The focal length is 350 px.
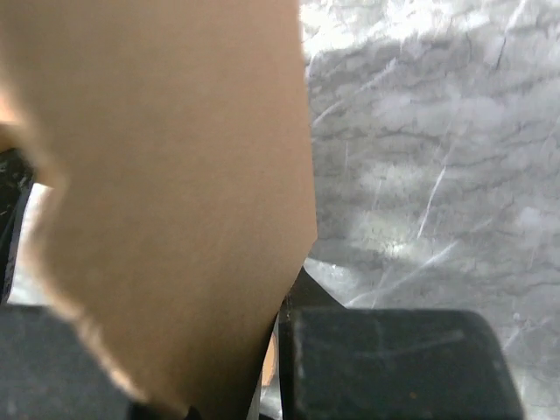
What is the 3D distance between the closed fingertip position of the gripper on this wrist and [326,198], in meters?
0.039

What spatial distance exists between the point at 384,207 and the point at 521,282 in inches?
2.35

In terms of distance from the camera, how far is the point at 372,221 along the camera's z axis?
158 millimetres

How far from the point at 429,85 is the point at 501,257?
7.5cm

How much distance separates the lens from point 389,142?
15.0 cm

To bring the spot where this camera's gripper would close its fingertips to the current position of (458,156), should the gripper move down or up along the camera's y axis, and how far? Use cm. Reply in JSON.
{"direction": "up", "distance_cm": 3.9}

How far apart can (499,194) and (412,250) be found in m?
0.041

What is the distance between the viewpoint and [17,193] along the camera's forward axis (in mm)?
164

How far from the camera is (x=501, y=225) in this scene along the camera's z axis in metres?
0.133

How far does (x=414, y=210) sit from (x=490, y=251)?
0.033 meters

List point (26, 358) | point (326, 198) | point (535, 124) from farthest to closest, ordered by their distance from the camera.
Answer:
point (326, 198), point (535, 124), point (26, 358)

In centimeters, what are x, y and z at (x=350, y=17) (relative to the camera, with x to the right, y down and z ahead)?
(2.8, -8.5, 15.2)

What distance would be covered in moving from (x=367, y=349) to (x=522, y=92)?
0.440 feet

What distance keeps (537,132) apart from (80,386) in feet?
0.493

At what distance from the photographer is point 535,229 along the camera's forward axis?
0.418 feet

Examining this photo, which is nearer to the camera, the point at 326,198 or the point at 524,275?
the point at 524,275

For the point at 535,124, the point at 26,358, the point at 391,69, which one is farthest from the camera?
the point at 391,69

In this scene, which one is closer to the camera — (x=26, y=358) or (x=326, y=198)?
(x=26, y=358)

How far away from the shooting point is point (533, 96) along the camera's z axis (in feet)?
0.403

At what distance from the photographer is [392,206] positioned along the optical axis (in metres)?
0.153

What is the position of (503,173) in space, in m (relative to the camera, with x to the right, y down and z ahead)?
(0.083, -0.013, 0.130)

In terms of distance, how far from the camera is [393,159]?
15.0 cm

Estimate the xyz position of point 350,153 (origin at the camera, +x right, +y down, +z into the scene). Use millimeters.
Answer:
(30, -25, 160)

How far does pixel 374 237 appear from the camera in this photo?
0.520 feet

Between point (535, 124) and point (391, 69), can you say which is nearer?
point (535, 124)

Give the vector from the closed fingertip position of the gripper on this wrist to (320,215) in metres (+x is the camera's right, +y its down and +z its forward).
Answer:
(0.022, -0.015, 0.021)

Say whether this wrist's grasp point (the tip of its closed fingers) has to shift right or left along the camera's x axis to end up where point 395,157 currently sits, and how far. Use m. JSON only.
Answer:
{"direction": "right", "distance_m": 0.053}
